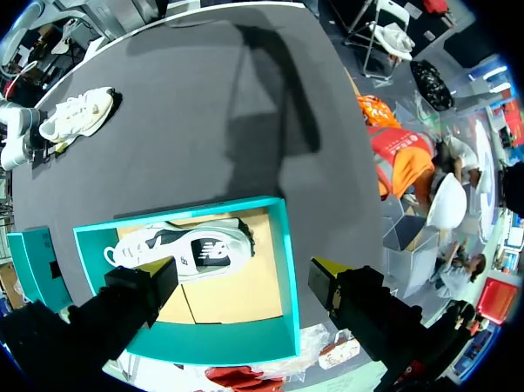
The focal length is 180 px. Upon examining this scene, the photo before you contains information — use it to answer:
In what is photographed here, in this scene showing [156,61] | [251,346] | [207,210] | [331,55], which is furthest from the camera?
[331,55]

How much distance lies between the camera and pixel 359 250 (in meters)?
0.39

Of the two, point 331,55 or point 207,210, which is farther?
point 331,55

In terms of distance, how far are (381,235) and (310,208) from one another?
0.22 metres

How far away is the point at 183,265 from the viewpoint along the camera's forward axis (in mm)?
254

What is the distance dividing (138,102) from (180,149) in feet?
0.62

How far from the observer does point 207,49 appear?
0.35 m

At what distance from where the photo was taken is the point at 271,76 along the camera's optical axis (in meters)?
0.36

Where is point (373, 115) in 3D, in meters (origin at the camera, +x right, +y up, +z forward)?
(0.785, 0.556, 1.028)

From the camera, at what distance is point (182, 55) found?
1.119ft

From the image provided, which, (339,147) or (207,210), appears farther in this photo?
(339,147)

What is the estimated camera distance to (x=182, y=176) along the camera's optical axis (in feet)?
1.15

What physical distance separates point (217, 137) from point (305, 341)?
1469 millimetres

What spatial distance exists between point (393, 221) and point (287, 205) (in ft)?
4.64

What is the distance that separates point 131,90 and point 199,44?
217 mm

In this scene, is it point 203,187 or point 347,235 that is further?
point 347,235

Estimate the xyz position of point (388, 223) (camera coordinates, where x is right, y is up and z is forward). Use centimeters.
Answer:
(105.6, -23.5, 127.0)

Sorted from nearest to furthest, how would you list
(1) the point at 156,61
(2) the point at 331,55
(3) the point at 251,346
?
(3) the point at 251,346 → (1) the point at 156,61 → (2) the point at 331,55

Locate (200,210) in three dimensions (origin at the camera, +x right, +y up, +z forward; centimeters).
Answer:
(-7.6, -1.9, 22.0)

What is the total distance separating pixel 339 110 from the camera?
1.246ft

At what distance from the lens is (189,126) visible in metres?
0.35

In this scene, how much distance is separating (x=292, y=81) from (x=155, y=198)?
0.41 meters

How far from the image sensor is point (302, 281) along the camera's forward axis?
0.38 m
